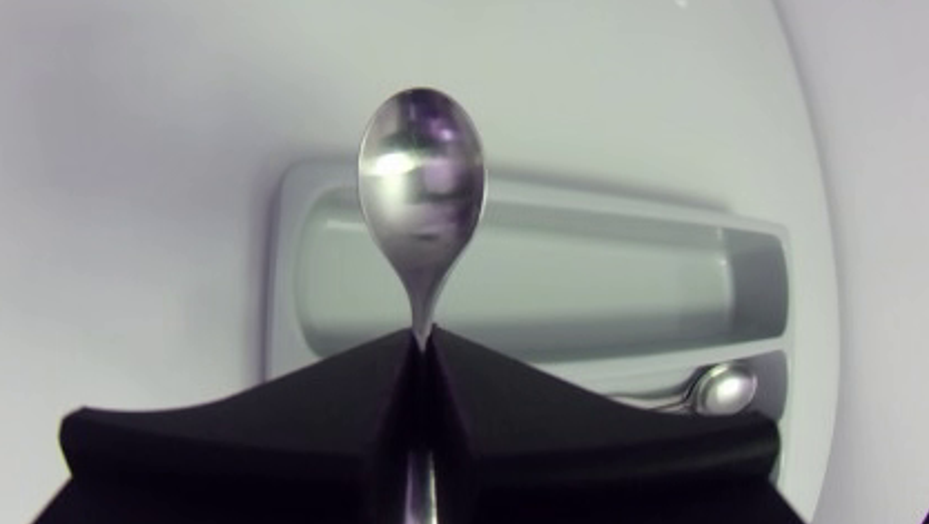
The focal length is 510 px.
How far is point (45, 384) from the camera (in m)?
0.167
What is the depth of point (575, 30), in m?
0.337
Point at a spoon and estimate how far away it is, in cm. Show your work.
Position in the image: (419, 150)
Edges: (366, 218), (477, 218)
Apparent size = 477 − 366 = 111 px
Physical size ≈ 2.3 cm
Depth = focal length × physical size / apparent size = 510 × 2.3 / 111 = 10.6 cm
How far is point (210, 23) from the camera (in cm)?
23.1
